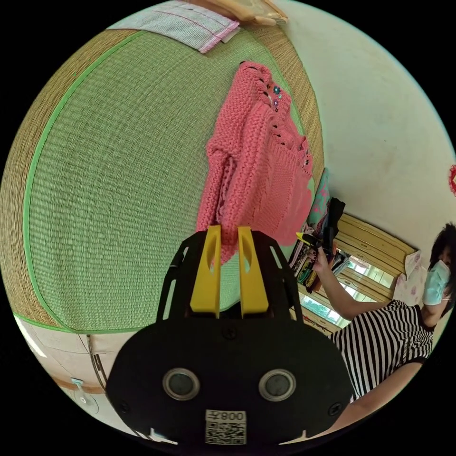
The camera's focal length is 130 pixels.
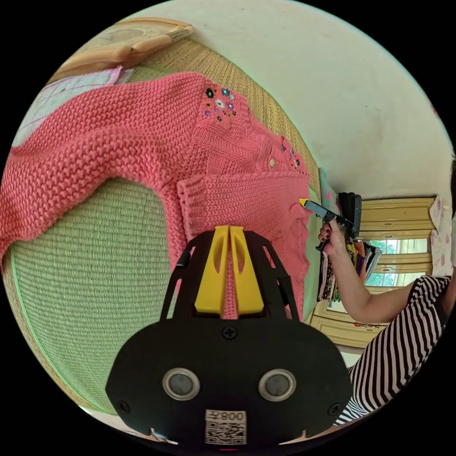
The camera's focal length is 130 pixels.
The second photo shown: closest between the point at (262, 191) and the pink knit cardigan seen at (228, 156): pink knit cardigan seen at (228, 156)
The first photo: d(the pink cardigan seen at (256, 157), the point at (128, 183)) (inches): 5.6
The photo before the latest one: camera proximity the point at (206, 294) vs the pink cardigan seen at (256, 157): point at (206, 294)
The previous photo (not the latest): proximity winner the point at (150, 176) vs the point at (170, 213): point at (150, 176)
